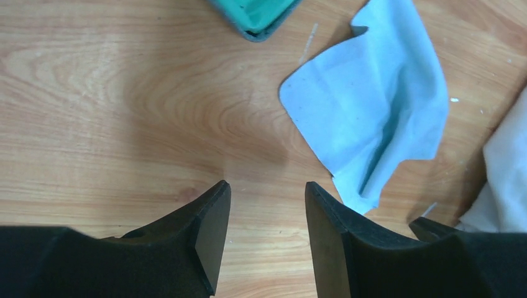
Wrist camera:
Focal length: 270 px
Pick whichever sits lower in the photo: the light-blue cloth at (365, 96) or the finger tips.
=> The finger tips are lower in the photo.
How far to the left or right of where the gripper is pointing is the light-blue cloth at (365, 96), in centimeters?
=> Probably 5.9 centimeters right.
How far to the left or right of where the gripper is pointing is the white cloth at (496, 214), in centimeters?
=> Probably 20.3 centimeters right.
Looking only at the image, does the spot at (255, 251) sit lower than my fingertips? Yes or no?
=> Yes.
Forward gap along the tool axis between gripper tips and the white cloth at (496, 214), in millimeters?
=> Roughly 30 millimeters ahead of the tips.
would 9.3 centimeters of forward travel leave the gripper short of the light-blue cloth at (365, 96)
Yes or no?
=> no
